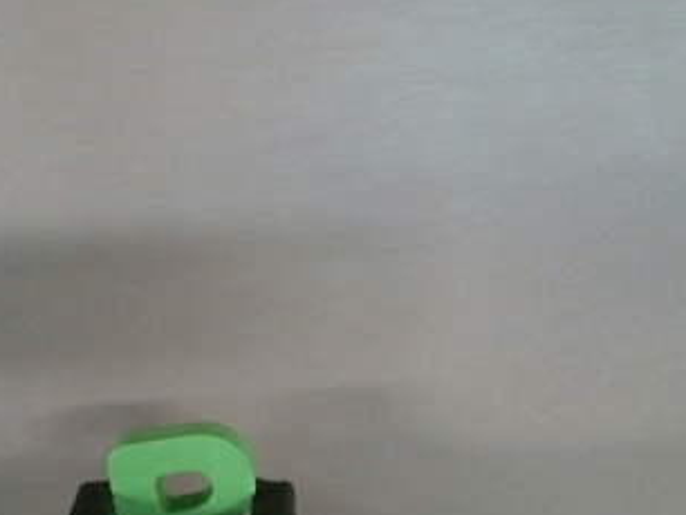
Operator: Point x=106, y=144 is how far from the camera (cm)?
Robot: 18.9 cm
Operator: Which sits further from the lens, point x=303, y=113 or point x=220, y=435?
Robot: Point x=303, y=113
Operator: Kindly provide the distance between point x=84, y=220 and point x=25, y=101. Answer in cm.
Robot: 3.0 cm
